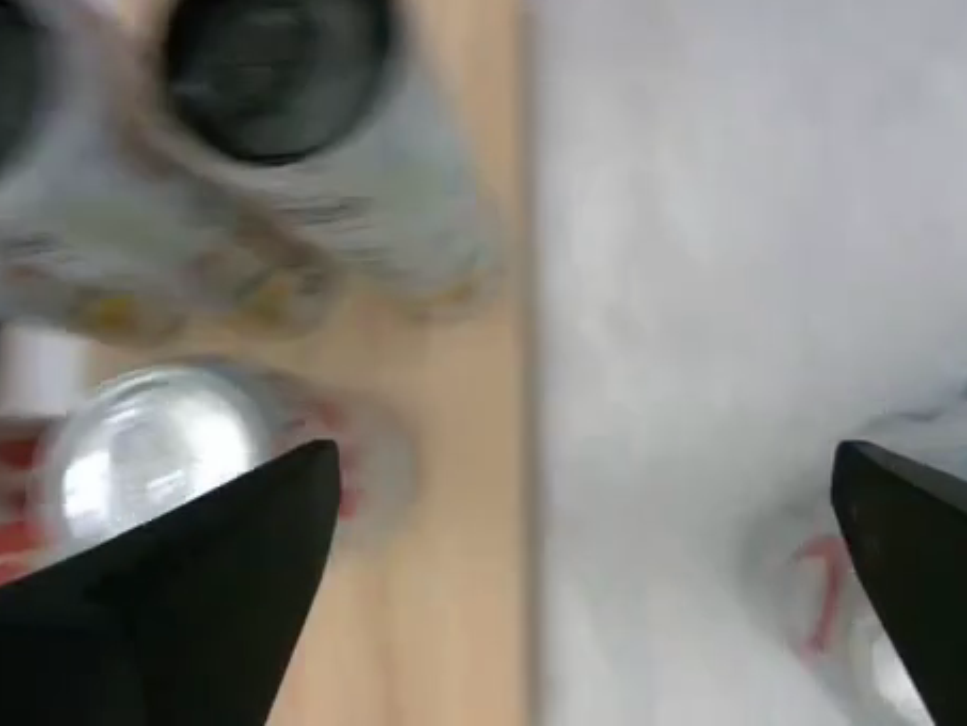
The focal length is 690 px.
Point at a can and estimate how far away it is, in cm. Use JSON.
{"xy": [5, 171], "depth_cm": 14.4}
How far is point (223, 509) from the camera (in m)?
0.078
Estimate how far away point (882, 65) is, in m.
0.334
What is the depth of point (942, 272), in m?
0.315
